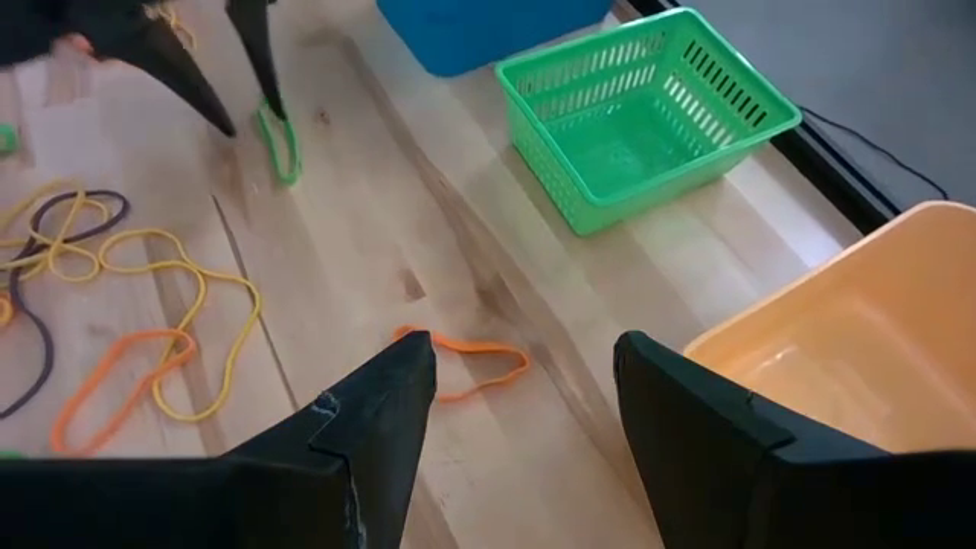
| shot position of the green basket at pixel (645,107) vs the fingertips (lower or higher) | higher |
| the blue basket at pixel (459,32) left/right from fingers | left 2.8 centimeters |
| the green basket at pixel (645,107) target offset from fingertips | right 10.5 centimeters, up 3.9 centimeters, forward 28.1 centimeters |
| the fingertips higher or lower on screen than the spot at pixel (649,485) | higher |
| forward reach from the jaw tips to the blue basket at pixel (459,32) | 26.9 centimeters |
